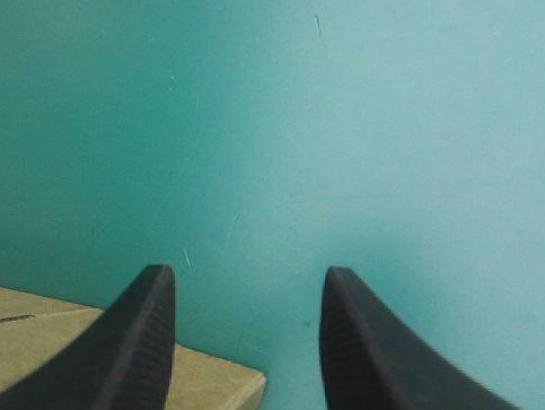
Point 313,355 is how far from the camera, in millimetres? Depth: 304mm.
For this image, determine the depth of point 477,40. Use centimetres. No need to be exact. The camera is 30cm from point 477,40.
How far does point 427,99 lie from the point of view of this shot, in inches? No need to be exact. Point 427,99 sits about 12in away.
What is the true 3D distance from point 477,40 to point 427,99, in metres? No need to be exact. About 0.04m.
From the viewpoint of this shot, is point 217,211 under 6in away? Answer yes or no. no
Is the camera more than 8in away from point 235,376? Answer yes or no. yes
